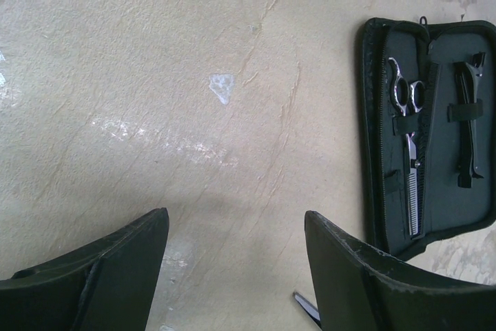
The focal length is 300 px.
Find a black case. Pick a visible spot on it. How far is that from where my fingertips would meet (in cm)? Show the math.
Where the fingertips would meet: at (235, 216), depth ≈ 14.8 cm
Black case: at (458, 209), depth ≈ 31.1 cm
Forward = object depth - fingertip depth = 31.1 - 14.8 = 16.3 cm
Right of the fingertips ≈ 22.8 cm
Down from the fingertips ≈ 2.0 cm
Distance = √(forward² + right² + down²) = √(16.3² + 22.8² + 2.0²) = 28.1 cm
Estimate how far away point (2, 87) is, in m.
0.12
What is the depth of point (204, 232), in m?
0.17
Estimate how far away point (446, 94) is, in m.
0.29
